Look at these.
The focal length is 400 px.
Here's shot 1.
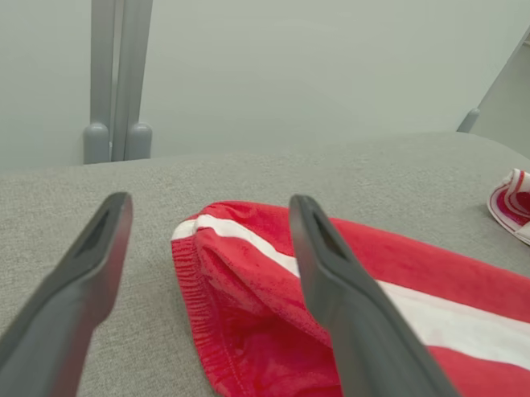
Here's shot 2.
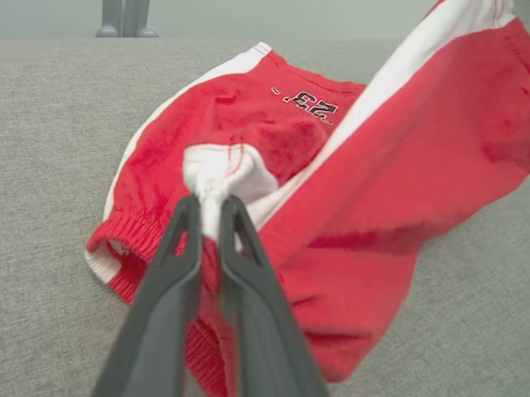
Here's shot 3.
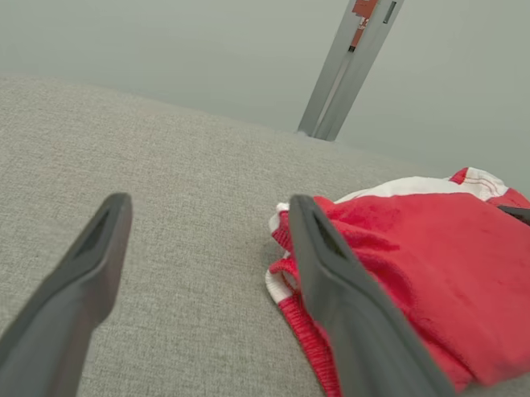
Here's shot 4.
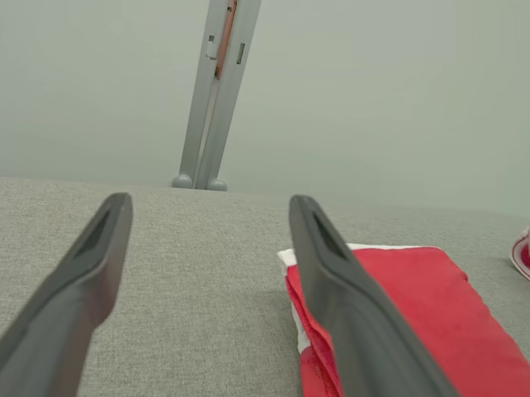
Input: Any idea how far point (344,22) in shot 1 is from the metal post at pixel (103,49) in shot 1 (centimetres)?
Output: ~42.6 cm
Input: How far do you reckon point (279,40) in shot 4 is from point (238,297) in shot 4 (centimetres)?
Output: ~52.5 cm
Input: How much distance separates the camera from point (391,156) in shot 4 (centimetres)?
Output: ~89.8 cm
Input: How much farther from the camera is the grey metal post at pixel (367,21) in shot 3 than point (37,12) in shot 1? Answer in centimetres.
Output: 23.8 cm
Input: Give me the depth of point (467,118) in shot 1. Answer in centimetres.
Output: ~116.3 cm
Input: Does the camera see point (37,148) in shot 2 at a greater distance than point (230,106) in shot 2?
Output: nope
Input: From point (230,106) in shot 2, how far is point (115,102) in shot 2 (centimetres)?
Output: ~8.6 cm
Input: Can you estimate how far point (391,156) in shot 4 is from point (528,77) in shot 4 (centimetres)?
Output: ~32.9 cm
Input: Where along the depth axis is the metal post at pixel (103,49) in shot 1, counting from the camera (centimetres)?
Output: ~52.1 cm
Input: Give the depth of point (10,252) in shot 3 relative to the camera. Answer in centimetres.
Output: ~20.5 cm
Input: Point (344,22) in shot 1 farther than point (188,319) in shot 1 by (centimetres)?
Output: ~51.2 cm
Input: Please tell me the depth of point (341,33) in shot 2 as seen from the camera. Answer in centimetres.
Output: ~92.7 cm
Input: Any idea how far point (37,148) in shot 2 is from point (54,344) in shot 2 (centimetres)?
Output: ~12.6 cm
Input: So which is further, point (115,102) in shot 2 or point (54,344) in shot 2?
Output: point (115,102) in shot 2
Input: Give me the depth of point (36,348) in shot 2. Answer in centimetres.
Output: ~15.5 cm
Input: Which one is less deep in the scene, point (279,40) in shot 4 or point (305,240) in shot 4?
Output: point (305,240) in shot 4
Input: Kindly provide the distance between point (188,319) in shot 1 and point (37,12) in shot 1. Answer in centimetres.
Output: ~45.6 cm
